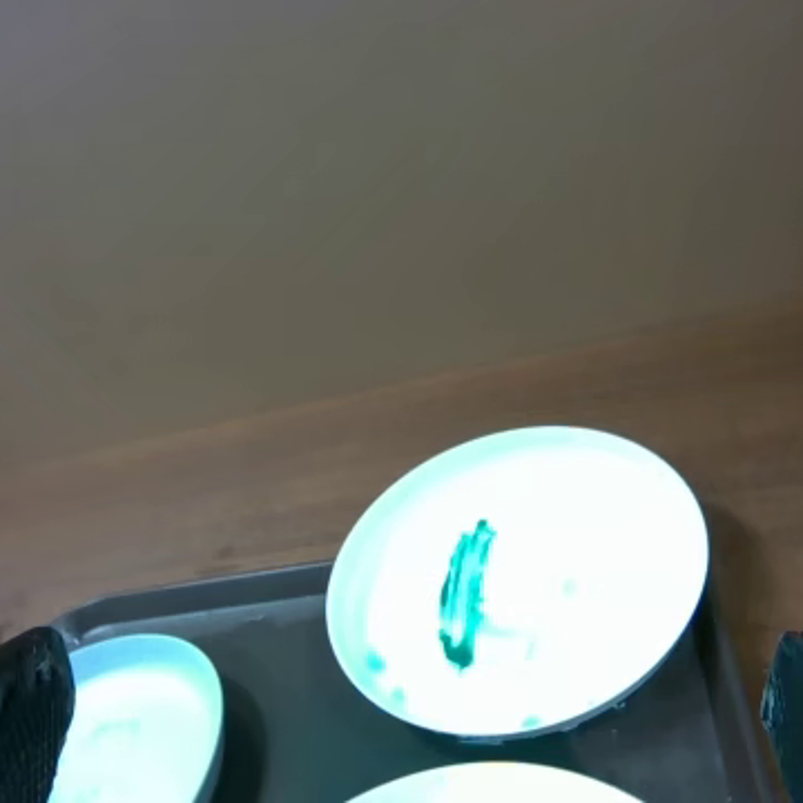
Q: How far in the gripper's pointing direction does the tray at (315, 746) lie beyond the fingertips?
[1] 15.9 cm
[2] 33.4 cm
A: 1
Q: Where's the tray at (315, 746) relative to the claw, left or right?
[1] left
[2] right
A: 1
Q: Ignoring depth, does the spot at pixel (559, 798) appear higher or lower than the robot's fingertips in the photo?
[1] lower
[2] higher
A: 1
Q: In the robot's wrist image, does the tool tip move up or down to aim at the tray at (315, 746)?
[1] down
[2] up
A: 1
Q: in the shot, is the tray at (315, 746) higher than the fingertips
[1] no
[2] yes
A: 1
